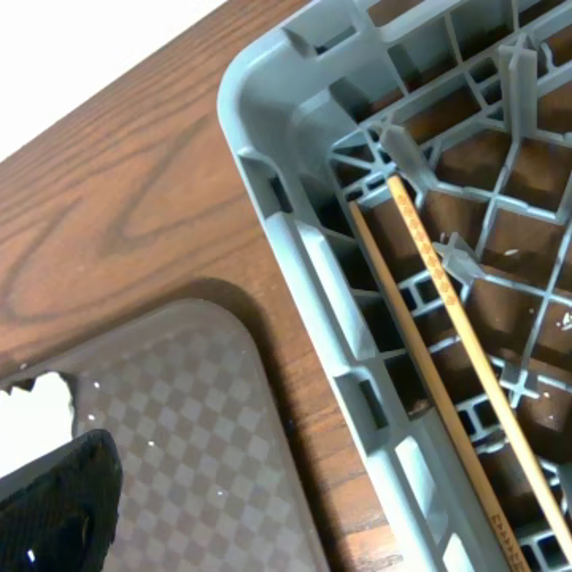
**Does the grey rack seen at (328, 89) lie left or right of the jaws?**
left

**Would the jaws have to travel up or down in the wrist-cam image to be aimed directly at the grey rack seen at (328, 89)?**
up

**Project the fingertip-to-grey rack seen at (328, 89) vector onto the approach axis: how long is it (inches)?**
7.3

